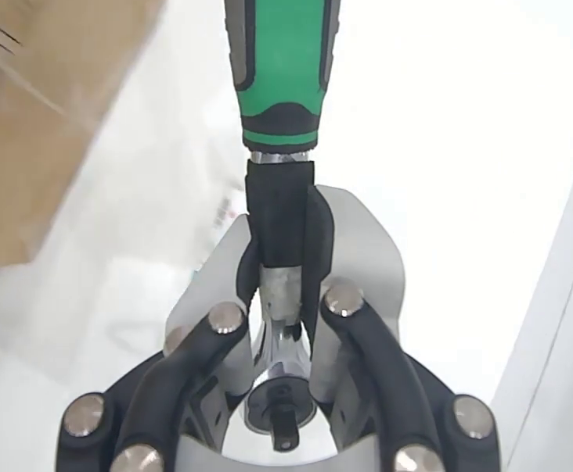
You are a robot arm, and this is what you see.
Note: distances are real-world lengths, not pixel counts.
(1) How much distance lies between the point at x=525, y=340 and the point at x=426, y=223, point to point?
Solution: approx. 82.4 cm
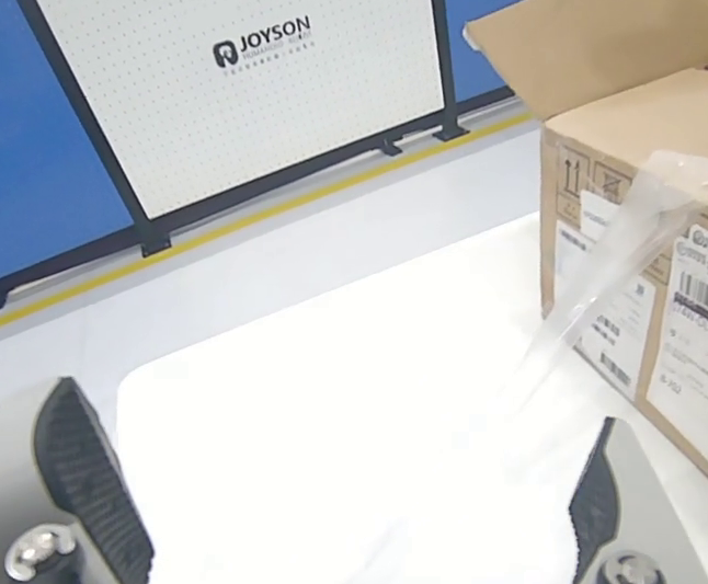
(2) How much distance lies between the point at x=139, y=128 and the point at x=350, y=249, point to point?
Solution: approx. 99.8 cm
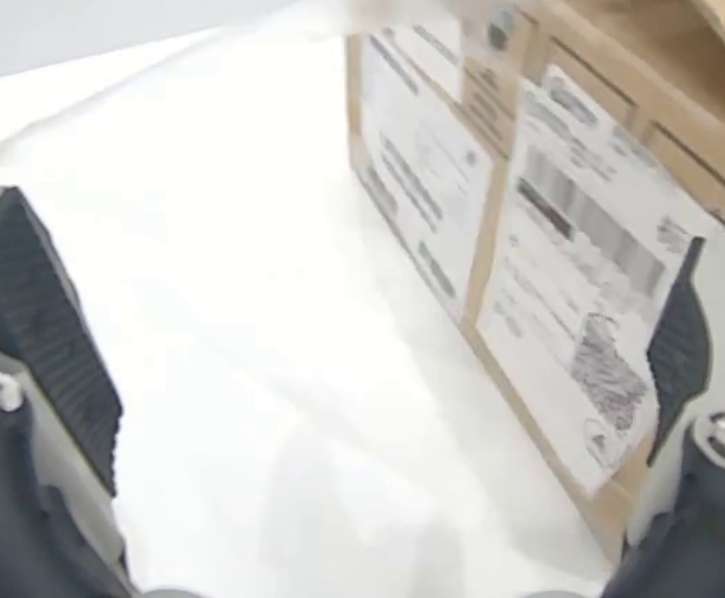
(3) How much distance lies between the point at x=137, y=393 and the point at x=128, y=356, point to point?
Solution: approx. 1.9 cm
